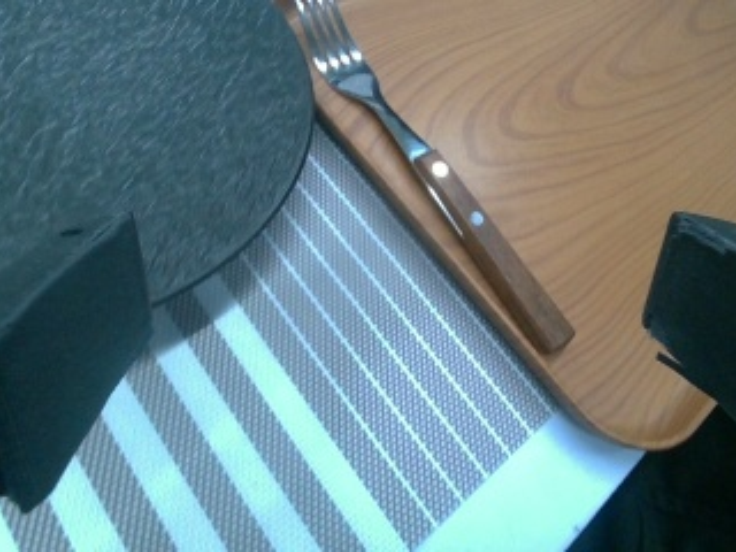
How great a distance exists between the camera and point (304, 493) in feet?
0.53

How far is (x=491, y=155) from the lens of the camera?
0.780 feet

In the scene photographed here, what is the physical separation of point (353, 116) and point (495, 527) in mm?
179

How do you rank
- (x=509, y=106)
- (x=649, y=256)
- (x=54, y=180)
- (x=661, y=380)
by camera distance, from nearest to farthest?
(x=54, y=180) < (x=661, y=380) < (x=649, y=256) < (x=509, y=106)

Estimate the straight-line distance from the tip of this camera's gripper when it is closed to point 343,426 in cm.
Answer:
8.8

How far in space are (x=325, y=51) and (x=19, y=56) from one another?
0.13 meters

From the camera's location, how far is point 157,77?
0.21m

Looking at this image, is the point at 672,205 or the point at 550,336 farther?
the point at 672,205

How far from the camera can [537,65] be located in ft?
0.90

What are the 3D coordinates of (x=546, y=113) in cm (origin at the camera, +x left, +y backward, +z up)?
(-9.2, -25.8, 8.4)

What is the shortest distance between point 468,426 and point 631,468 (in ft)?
0.22

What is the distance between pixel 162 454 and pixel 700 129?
0.31 meters

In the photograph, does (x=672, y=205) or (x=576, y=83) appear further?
(x=576, y=83)

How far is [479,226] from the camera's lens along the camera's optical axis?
0.21 metres

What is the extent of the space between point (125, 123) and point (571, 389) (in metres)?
0.20

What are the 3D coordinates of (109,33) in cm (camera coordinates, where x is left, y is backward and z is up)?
(11.1, -21.3, 10.5)

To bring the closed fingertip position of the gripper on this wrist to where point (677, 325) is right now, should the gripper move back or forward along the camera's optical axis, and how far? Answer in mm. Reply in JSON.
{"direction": "back", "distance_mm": 27}

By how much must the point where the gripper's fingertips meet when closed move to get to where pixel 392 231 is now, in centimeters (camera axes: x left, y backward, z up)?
(-0.6, -10.5, 1.4)

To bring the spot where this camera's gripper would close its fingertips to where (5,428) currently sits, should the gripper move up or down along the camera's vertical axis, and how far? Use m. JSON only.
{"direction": "down", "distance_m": 0.022}

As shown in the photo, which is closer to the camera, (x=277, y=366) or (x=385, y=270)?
(x=277, y=366)

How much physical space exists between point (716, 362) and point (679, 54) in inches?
12.24

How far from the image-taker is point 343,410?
0.578ft

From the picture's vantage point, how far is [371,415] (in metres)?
0.18

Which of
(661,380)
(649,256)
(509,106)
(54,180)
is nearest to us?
(54,180)

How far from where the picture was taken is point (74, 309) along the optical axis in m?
0.07

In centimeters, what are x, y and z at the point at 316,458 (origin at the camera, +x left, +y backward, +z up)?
(1.7, -16.7, -6.1)

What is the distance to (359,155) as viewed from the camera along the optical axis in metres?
0.22
